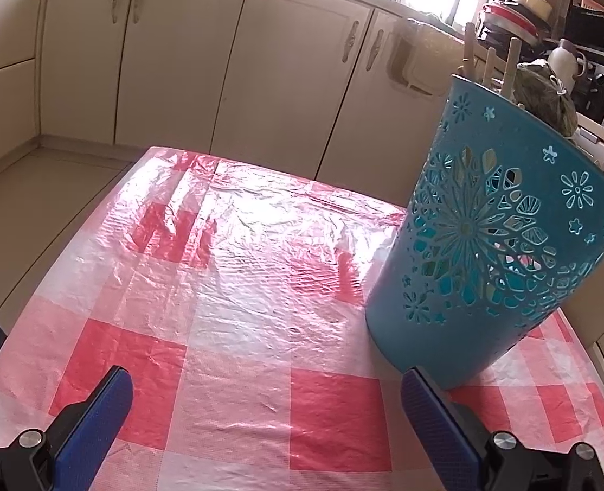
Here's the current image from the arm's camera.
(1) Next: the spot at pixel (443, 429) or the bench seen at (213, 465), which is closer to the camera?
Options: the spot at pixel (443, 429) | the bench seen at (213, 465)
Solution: the spot at pixel (443, 429)
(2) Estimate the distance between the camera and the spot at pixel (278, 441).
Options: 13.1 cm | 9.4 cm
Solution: 13.1 cm
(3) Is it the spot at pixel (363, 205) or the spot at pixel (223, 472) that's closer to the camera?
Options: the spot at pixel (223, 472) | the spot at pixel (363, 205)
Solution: the spot at pixel (223, 472)
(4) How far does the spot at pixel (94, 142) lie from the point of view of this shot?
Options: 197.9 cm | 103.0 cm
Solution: 103.0 cm
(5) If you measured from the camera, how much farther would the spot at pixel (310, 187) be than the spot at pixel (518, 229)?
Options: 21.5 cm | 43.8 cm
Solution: 21.5 cm
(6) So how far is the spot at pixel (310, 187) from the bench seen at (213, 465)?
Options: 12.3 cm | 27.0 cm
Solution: 27.0 cm
